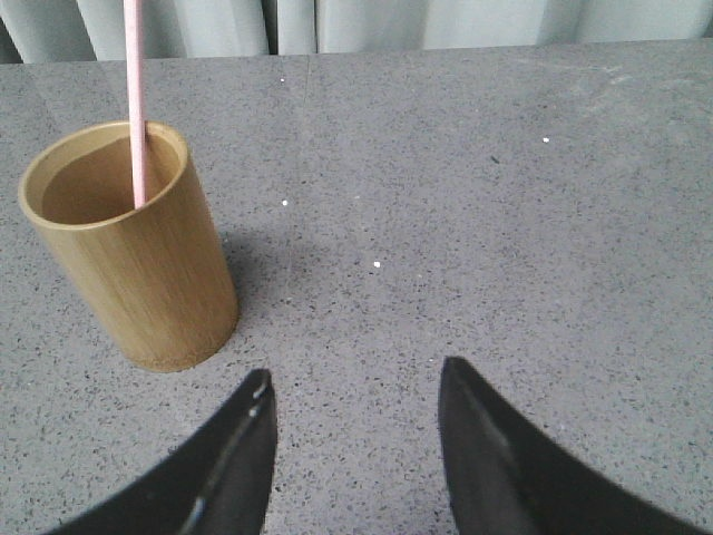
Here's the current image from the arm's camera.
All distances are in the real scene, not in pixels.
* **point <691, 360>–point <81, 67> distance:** 61.2 centimetres
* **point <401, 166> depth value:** 46.3 centimetres
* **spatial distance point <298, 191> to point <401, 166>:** 9.0 centimetres
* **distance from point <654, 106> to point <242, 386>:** 52.6 centimetres
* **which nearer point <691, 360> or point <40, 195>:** point <40, 195>
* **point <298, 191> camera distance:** 44.5 centimetres
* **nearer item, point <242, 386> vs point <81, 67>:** point <242, 386>
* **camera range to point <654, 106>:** 50.6 centimetres
